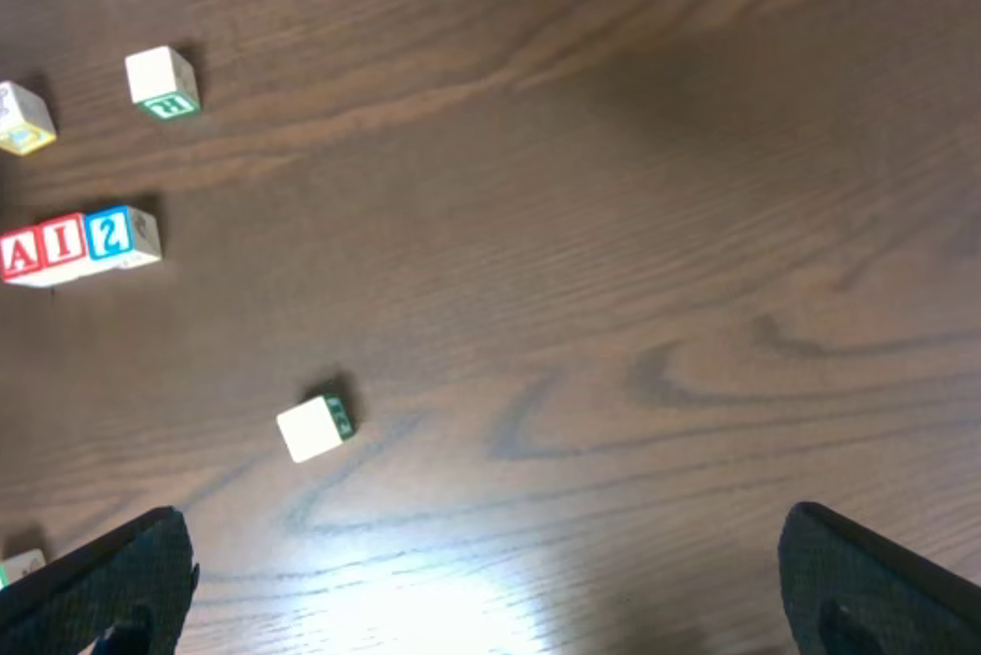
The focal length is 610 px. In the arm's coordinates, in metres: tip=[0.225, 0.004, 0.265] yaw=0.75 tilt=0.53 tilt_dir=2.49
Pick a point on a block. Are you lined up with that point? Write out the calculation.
Block: at (10, 109)
Spot straight below the gripper: (520, 428)
Gap right in the image: about -0.322 m
Gap up in the image: about 0.197 m
Image right, in the arm's axes = (cos(yaw), sin(yaw)) = (cos(0.75), sin(0.75)) = (0.732, 0.682)
Image up, in the arm's axes = (-sin(yaw), cos(yaw)) = (-0.682, 0.732)
Move = gap right * image right + gap up * image up = -0.322 * (0.732, 0.682) + 0.197 * (-0.682, 0.732) = (-0.370, -0.075) m
Goal = tip + move = (0.225, 0.004) + (-0.370, -0.075) = (-0.145, -0.071) m
Distance to move = sqrt((-0.370)^2 + (-0.075)^2) = 0.378 m
Lined up (within 0.02 m)? 0.378 >= 0.02, so no
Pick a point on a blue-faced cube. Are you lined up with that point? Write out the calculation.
Blue-faced cube: at (118, 228)
Spot straight below the gripper: (520, 428)
Gap right in the image: about -0.246 m
Gap up in the image: about 0.119 m
Image right, in the arm's axes = (cos(yaw), sin(yaw)) = (cos(0.75), sin(0.75)) = (0.732, 0.682)
Image up, in the arm's axes = (-sin(yaw), cos(yaw)) = (-0.682, 0.732)
Move = gap right * image right + gap up * image up = -0.246 * (0.732, 0.682) + 0.119 * (-0.682, 0.732) = (-0.261, -0.081) m
Goal = tip + move = (0.225, 0.004) + (-0.261, -0.081) = (-0.036, -0.077) m
Distance to move = sqrt((-0.261)^2 + (-0.081)^2) = 0.273 m
Lined up (within 0.02 m)? 0.273 >= 0.02, so no
